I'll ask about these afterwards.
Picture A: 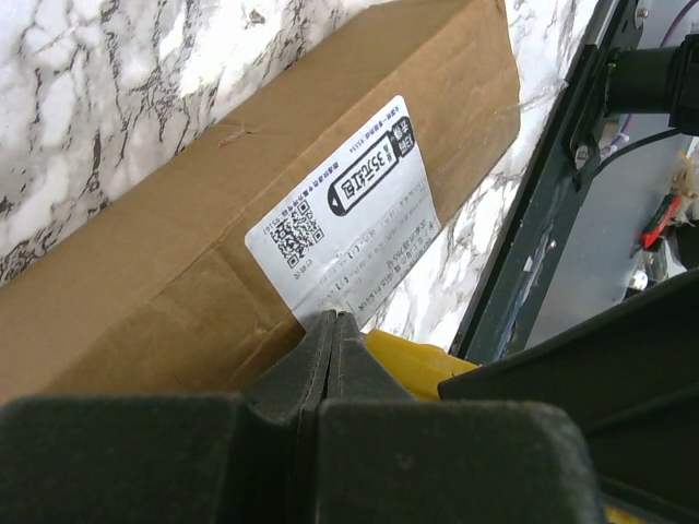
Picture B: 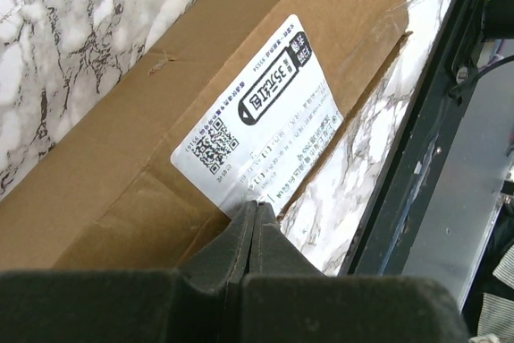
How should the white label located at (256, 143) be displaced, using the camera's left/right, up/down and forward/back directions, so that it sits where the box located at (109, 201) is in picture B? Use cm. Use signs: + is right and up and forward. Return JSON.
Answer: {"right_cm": -4.4, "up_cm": -2.0, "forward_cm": -3.3}
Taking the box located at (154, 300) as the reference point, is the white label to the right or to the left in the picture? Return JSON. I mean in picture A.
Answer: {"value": "right"}
